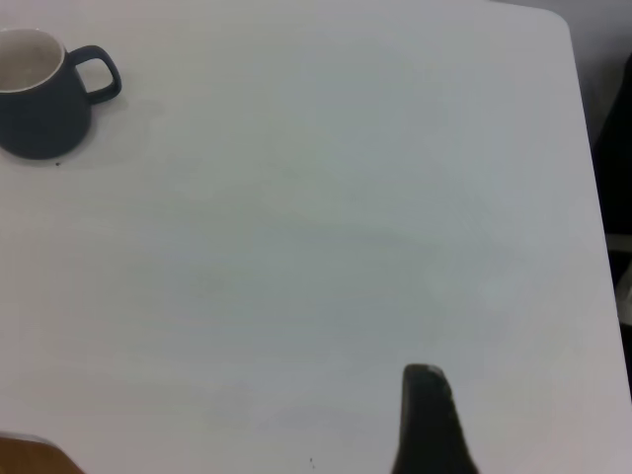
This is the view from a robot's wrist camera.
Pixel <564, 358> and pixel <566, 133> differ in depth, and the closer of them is pixel <564, 358>.
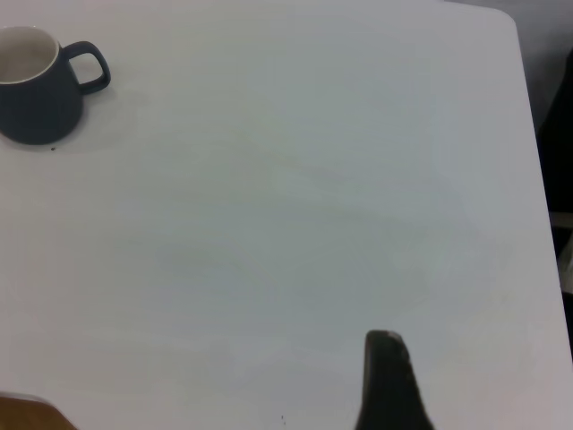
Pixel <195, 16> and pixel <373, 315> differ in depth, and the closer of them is pixel <373, 315>.
